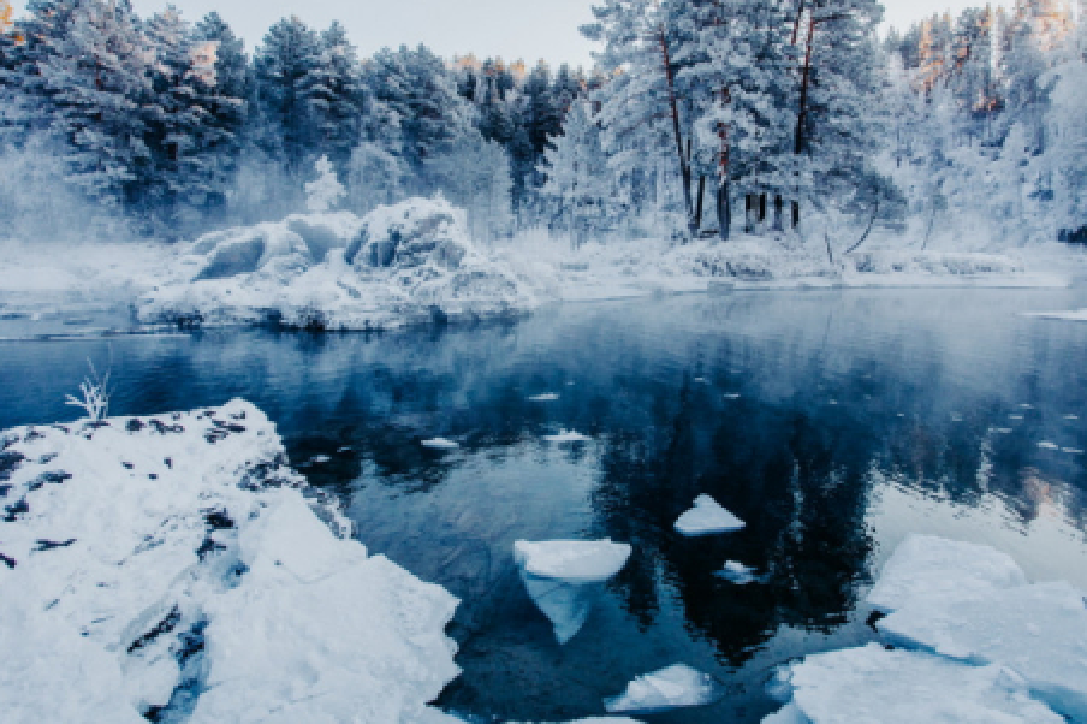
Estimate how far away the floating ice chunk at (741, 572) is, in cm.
505.5
